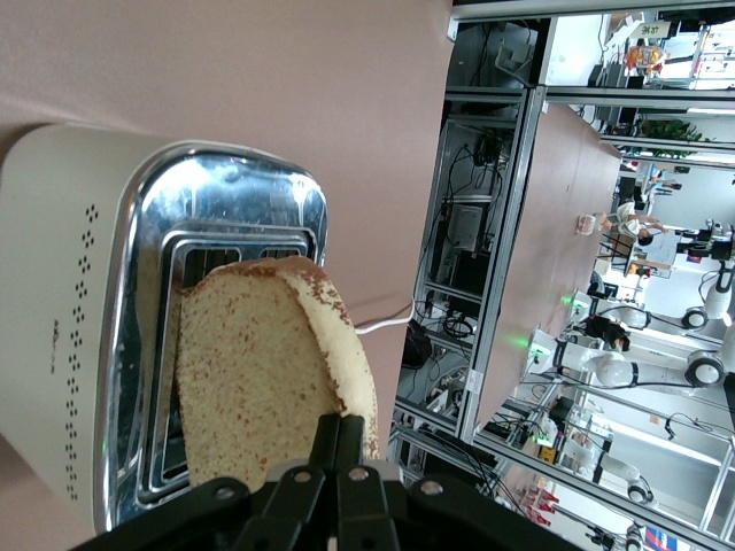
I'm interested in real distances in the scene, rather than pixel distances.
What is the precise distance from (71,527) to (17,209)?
30.8 centimetres

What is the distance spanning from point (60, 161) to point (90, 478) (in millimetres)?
173

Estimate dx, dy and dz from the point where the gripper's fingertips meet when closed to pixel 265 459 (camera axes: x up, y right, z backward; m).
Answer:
(-0.012, -0.030, -0.011)

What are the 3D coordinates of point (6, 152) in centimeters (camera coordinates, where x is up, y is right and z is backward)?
(8.4, -24.4, -29.6)

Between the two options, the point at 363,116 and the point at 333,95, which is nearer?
the point at 333,95

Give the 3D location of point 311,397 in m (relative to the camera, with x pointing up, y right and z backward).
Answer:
(-0.043, -0.021, -0.158)

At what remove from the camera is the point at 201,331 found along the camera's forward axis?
8.27 inches

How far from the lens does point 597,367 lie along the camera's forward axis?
185.7 centimetres

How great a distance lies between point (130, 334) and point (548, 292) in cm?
206.0

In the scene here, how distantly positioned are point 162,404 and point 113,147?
0.139 m

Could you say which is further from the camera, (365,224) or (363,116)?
(365,224)

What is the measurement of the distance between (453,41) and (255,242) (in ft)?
2.146

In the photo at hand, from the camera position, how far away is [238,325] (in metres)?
0.187

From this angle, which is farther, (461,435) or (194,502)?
(461,435)

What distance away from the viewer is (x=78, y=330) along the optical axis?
22.5 centimetres

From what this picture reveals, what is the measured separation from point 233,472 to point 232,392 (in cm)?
3.4

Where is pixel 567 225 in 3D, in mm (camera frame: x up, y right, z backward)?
(239, 911, -2041)

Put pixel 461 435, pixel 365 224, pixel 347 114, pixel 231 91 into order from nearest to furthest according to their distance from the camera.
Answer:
pixel 231 91, pixel 347 114, pixel 365 224, pixel 461 435

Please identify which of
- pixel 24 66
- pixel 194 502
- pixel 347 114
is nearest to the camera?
pixel 194 502

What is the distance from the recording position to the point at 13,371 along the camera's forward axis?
276mm

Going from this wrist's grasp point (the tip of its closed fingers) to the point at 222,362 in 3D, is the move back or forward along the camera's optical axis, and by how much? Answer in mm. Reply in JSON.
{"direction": "forward", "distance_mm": 33}

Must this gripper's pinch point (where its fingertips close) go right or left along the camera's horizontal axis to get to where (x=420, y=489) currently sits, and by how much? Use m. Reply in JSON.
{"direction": "right", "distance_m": 0.023}

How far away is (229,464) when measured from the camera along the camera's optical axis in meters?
0.191

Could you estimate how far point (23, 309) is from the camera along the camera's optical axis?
260 mm

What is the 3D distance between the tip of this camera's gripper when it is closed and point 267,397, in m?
0.034

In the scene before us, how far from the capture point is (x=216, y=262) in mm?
243

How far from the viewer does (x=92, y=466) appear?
0.228 meters
